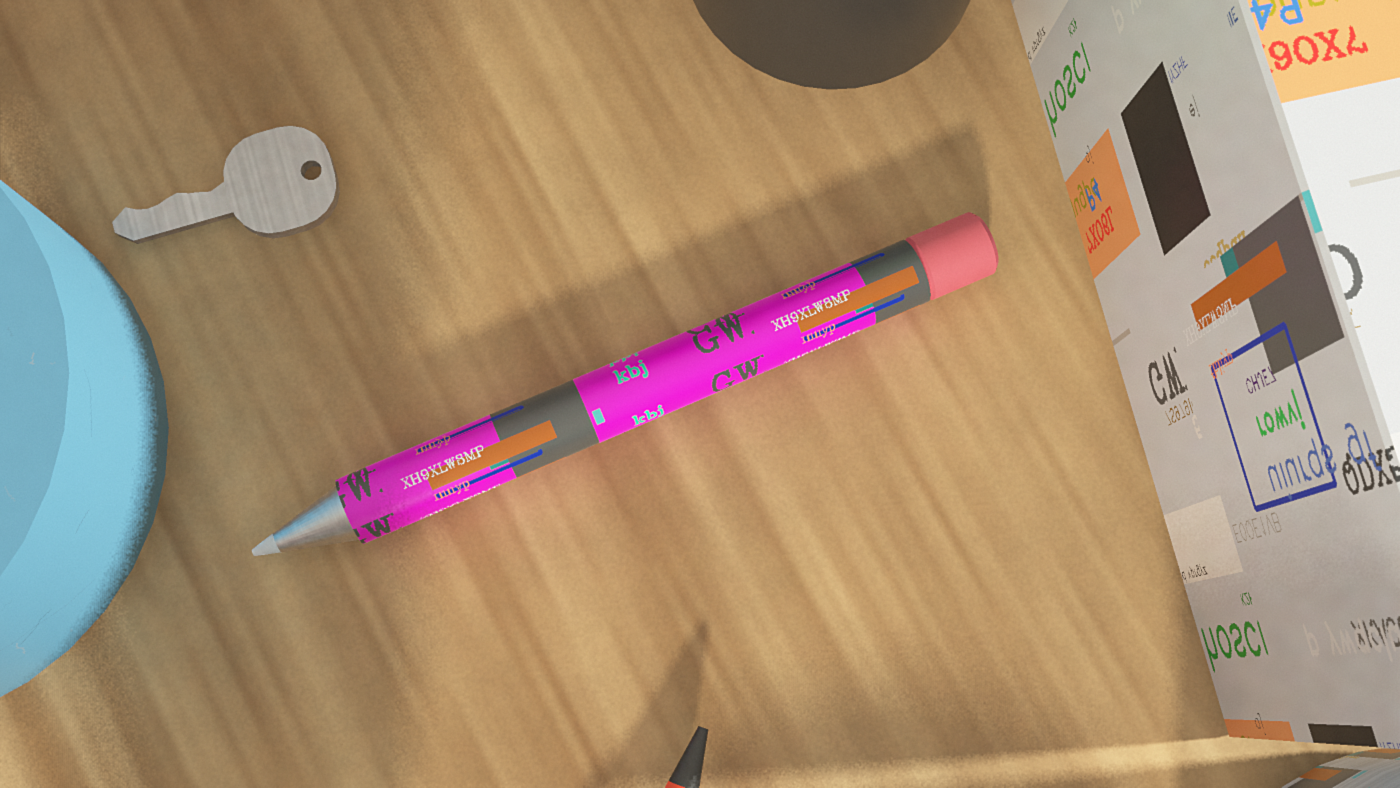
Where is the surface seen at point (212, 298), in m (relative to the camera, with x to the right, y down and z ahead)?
(-0.093, -0.018, 0.284)

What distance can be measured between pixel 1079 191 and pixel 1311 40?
8.1cm

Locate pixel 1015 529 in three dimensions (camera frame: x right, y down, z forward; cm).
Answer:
(5.9, 2.5, 27.9)

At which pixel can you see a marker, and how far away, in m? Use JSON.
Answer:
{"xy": [642, 386], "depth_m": 0.270}

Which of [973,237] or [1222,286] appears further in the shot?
[973,237]

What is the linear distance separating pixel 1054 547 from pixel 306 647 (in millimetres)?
139

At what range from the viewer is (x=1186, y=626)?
0.907 ft

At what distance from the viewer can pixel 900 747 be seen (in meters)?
0.271

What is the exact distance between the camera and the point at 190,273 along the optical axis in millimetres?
285

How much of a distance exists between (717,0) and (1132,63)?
7.9cm

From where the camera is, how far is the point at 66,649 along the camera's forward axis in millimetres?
269

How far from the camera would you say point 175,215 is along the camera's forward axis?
28.4 centimetres

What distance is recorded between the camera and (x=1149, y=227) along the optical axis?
256 millimetres

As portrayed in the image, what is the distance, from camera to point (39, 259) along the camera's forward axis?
0.235 m

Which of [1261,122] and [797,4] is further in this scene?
[797,4]

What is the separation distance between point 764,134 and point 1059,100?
57 millimetres

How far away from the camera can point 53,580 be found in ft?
0.800

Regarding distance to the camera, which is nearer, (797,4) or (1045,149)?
(797,4)
